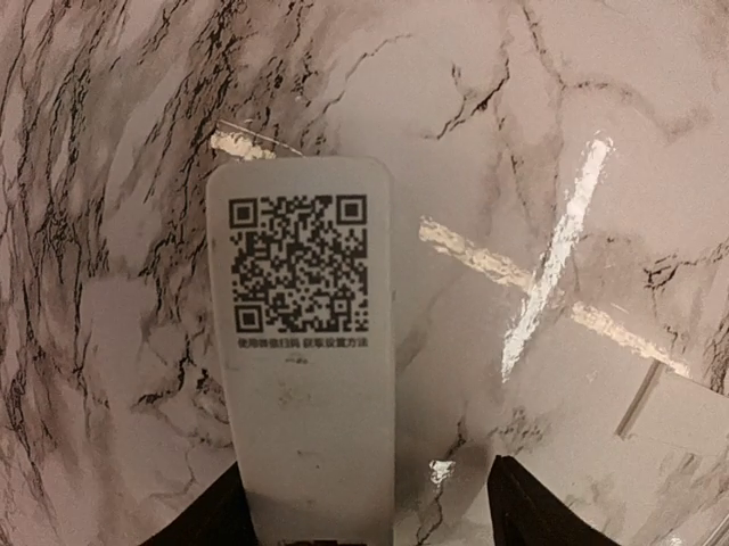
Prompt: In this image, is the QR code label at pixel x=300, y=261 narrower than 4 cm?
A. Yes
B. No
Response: A

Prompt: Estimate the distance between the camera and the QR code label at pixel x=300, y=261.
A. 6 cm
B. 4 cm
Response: A

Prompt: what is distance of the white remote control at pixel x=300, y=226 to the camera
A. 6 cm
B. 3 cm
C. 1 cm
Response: A

